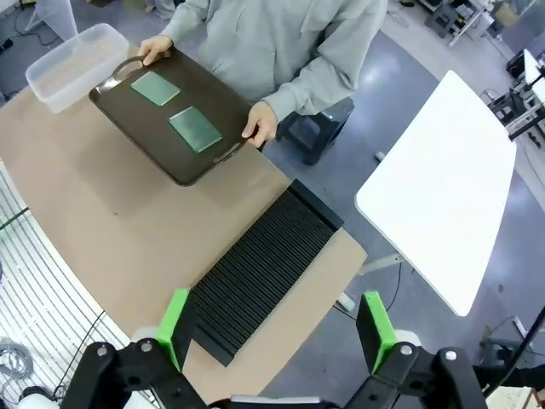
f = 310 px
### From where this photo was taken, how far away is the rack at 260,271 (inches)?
29.2 in.

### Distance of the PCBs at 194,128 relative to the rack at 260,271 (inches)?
15.0 in.

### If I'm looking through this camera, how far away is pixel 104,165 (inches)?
29.0 in.

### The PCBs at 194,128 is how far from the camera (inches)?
26.9 in.

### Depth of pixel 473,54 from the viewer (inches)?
133.8 in.

